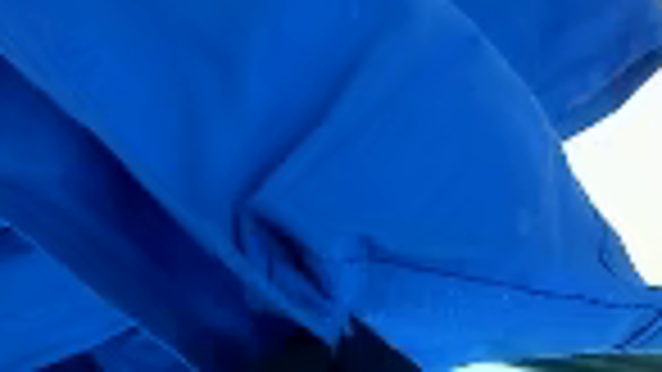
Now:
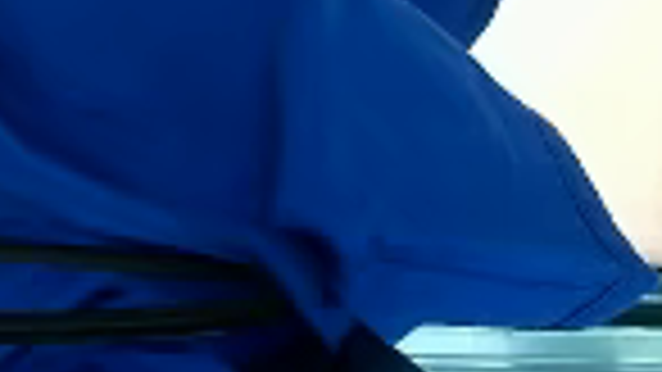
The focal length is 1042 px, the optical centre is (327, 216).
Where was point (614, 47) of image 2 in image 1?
out of view
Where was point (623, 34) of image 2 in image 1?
out of view
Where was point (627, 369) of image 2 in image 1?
out of view
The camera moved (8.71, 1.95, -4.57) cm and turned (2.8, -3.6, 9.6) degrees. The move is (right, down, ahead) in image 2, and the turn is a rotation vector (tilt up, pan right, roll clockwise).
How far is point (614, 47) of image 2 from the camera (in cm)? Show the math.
In image 1: out of view, so can't triangulate
Depth by eye ≈ 41.1 cm
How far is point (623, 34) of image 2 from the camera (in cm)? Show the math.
In image 1: out of view, so can't triangulate
Depth by eye ≈ 40.9 cm
